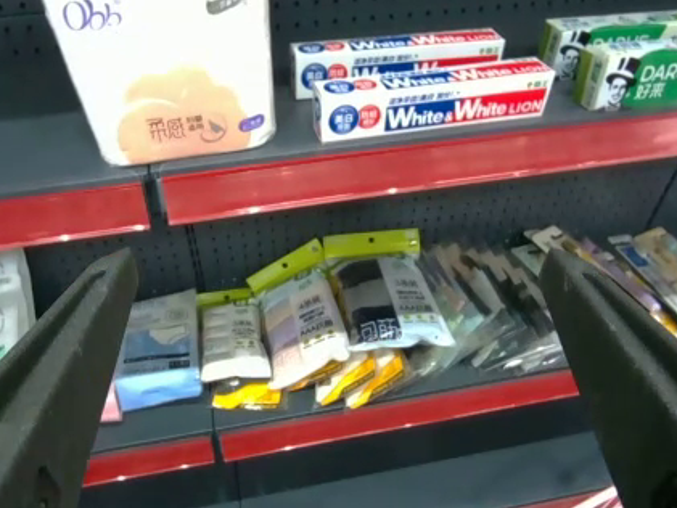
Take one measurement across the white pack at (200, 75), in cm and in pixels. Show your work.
True span ≈ 15.2 cm
Edge pixels: (73, 81), (271, 72)
Span in the image = √((271 − 73)² + (81 − 72)²) = 198 px
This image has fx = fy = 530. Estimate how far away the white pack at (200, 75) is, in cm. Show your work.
Distance from the camera = focal length × true span / span in the image = 530 × 15.2 / 198 = 40.7 cm
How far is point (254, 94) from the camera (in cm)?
43.1
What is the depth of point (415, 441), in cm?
110.0
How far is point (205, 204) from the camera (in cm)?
45.1
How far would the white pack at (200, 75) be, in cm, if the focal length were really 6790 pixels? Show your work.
Distance from the camera = focal length × true span / span in the image = 6790 × 15.2 / 198 = 521.3 cm
